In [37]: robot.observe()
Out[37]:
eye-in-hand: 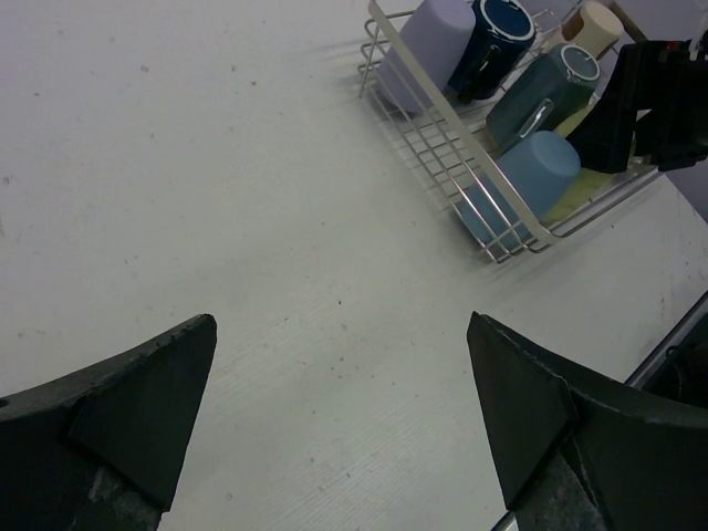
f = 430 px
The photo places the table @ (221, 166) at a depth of 41.6 cm.
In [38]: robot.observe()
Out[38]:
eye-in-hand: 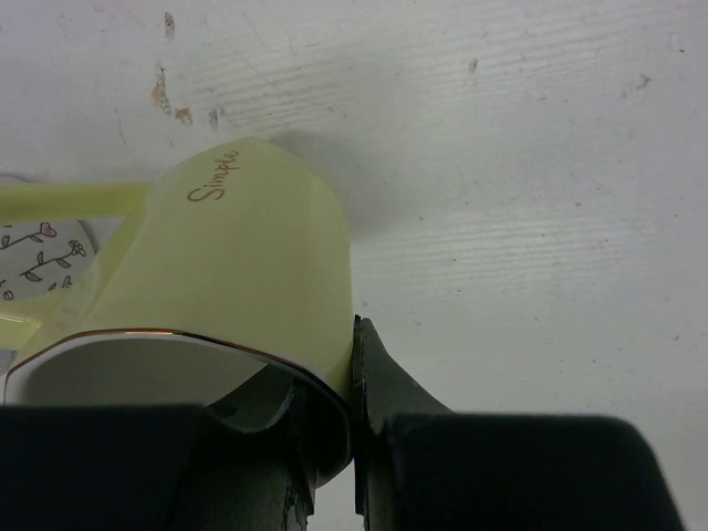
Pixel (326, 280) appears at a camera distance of 11.8 cm.
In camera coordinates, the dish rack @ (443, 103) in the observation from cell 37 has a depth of 39.6 cm.
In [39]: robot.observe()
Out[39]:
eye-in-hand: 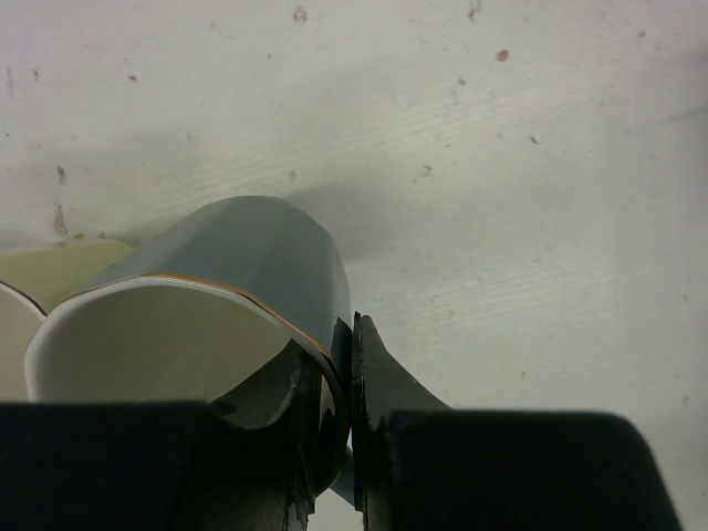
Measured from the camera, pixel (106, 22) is 23.1 cm away.
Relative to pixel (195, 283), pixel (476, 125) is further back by 13.4 cm.
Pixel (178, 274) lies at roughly 10.1 cm from the camera.
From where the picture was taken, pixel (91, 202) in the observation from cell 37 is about 36.2 cm away.
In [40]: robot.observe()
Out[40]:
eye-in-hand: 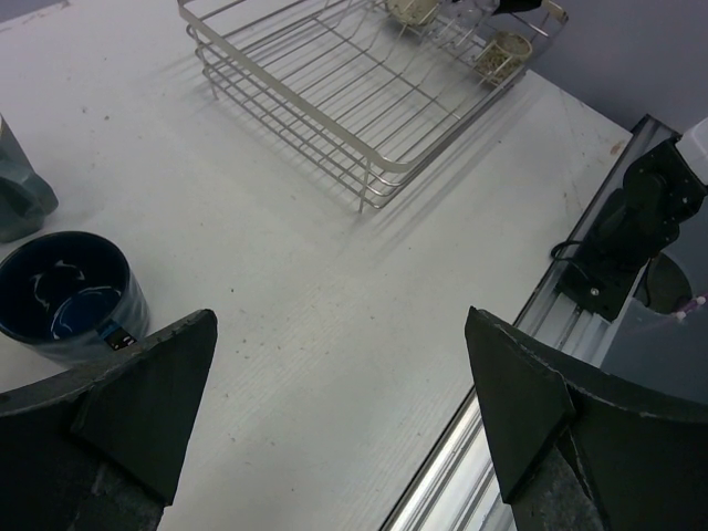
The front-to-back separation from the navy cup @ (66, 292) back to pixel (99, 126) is 12.0 cm.
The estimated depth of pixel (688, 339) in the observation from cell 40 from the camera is 48.4 cm.
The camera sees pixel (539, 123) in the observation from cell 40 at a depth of 62.1 cm.
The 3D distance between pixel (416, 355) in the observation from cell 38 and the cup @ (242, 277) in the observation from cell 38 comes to 16.7 cm.
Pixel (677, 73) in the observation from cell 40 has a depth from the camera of 61.3 cm.
